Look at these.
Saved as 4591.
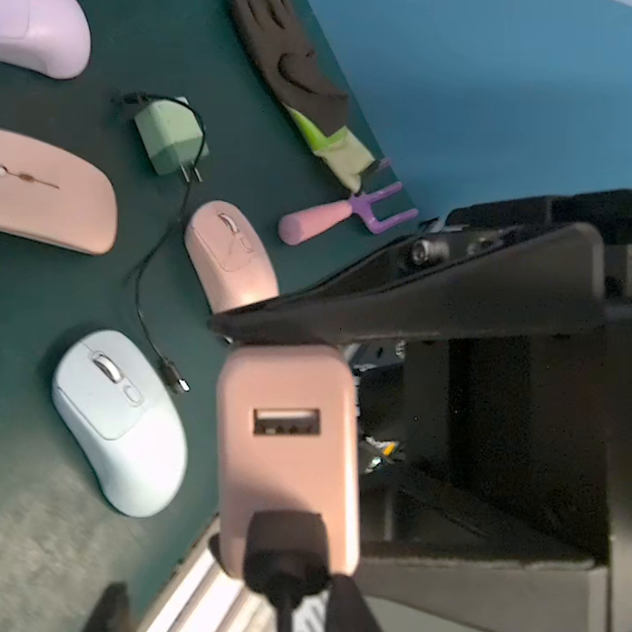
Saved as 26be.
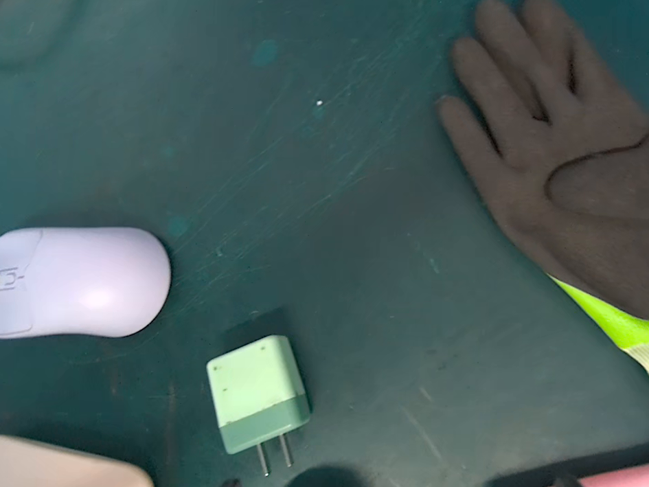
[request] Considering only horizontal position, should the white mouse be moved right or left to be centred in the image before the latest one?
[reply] right
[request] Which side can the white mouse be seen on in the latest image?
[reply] left
